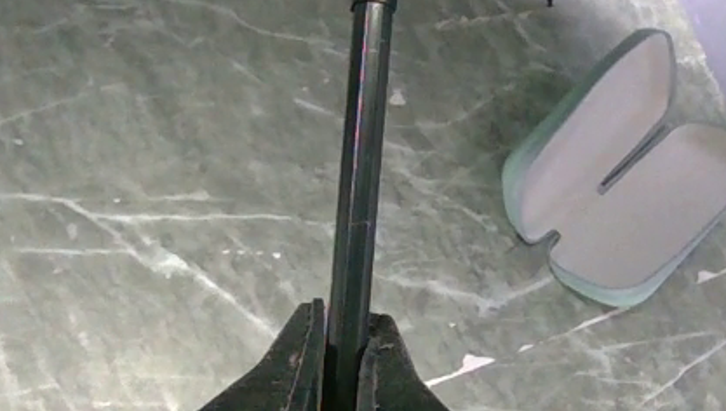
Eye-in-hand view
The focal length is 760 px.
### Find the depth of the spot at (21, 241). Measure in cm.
Depth: 40.9 centimeters.

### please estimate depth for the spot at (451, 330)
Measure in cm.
Close to 46.4 centimeters.

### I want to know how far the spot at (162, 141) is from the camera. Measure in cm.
Roughly 44.8 centimeters from the viewpoint.

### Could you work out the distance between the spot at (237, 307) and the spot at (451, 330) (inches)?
Estimated: 5.2 inches.

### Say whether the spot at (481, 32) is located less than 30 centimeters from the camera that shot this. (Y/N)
N.

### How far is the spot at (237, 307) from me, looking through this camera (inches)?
About 17.0 inches.

